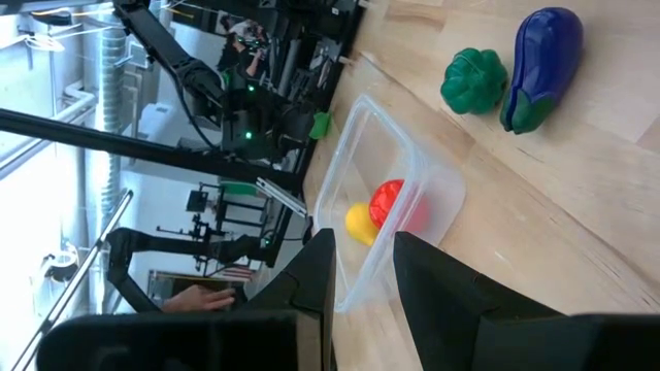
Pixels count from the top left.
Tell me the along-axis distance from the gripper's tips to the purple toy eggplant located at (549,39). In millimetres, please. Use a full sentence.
Projected onto the approach axis, the distance from the fingertips to the purple toy eggplant located at (549,39) comes to 116 millimetres.
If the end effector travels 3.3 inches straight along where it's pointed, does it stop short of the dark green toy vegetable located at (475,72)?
yes
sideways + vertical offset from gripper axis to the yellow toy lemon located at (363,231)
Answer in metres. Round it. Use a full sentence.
To line the gripper up with the yellow toy lemon located at (363,231) in its own frame, it should move 0.03 metres right and 0.12 metres down.
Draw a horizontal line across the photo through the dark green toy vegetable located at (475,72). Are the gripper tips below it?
Yes.
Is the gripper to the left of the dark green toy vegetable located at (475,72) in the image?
yes
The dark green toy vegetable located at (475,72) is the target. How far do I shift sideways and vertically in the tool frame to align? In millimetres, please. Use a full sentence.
The in-plane displacement from the gripper axis to the dark green toy vegetable located at (475,72) amounts to 97 millimetres right and 50 millimetres up.
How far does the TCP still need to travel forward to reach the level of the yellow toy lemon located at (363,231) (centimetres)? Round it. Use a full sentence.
The approach depth from the fingertips to the yellow toy lemon located at (363,231) is about 23 centimetres.
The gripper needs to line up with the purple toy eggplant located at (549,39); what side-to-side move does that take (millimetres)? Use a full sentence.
The lateral move that lines the hand up with the purple toy eggplant located at (549,39) is 119 millimetres right.
